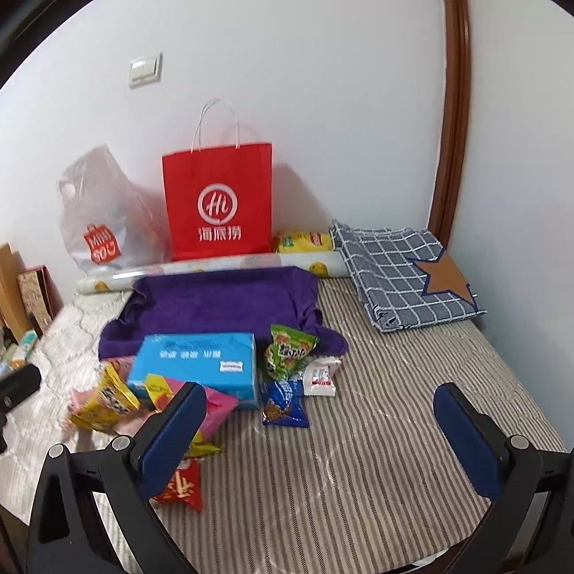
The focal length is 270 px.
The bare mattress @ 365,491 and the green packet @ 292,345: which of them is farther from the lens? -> the green packet
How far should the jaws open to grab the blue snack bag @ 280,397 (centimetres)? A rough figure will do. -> approx. 4 cm
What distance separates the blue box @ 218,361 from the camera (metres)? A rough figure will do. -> approx. 0.29 m
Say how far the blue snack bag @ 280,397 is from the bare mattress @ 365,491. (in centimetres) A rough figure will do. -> approx. 15 cm
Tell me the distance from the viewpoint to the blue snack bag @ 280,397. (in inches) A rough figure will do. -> approx. 12 in
